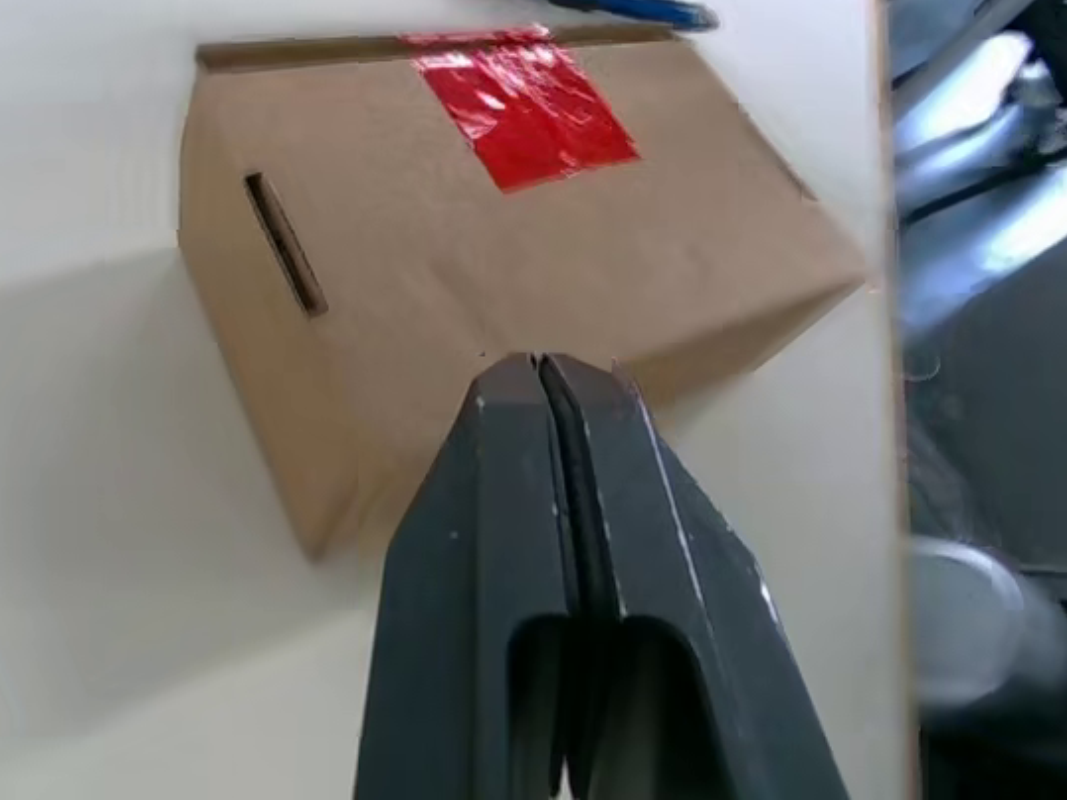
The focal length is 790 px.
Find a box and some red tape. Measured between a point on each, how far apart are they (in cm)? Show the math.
Box: at (369, 266), depth ≈ 13.9 cm
Red tape: at (521, 101), depth ≈ 17.7 cm
Difference in the image plane ≈ 5.0 cm
Depth difference = 17.7 - 13.9 = 3.8 cm
Total distance = √(difference in the image plane² + depth difference²) = √(5.0² + 3.8²) = 6.3 cm
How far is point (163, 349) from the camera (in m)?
0.174
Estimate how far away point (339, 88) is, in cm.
16.0
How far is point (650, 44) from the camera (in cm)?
21.1
